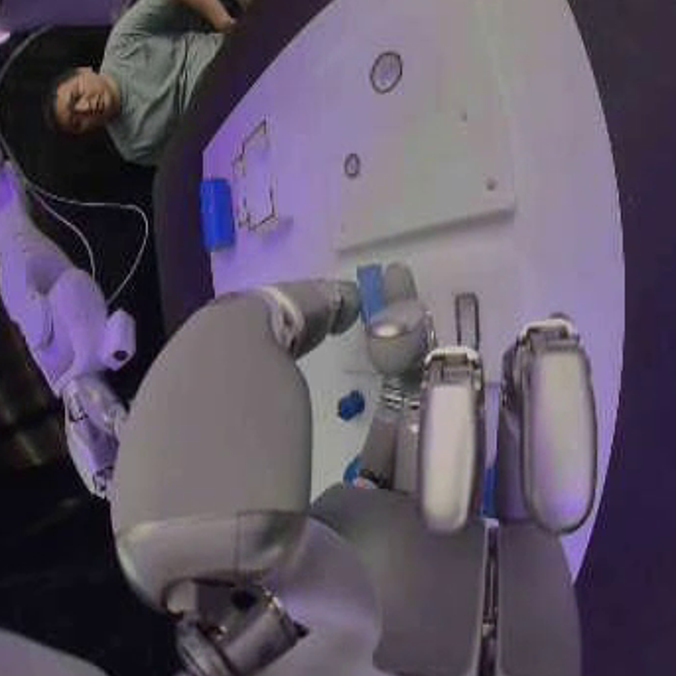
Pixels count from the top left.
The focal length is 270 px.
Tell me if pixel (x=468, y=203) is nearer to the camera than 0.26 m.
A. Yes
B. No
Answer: A
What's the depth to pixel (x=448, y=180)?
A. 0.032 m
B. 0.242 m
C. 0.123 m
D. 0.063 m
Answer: C
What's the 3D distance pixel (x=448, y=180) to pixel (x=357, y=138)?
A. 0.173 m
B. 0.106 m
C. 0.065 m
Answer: C
